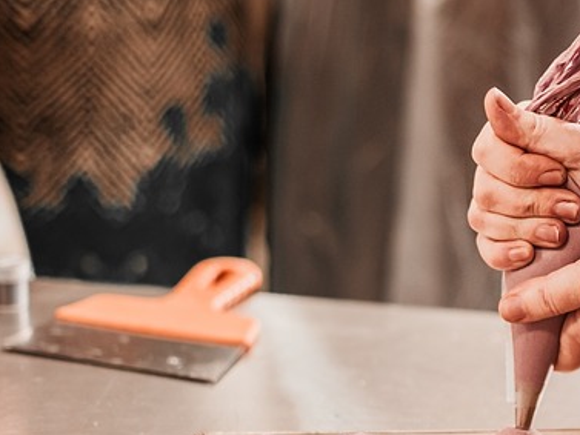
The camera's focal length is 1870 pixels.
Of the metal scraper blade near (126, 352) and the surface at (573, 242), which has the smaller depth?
The surface at (573, 242)
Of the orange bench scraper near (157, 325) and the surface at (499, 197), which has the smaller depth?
The surface at (499, 197)
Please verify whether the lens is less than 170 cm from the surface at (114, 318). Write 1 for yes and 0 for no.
1
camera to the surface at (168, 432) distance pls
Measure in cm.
101.2 cm
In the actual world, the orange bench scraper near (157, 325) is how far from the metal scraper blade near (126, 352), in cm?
4.4 cm
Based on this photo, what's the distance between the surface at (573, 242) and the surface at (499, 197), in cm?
4.3 cm
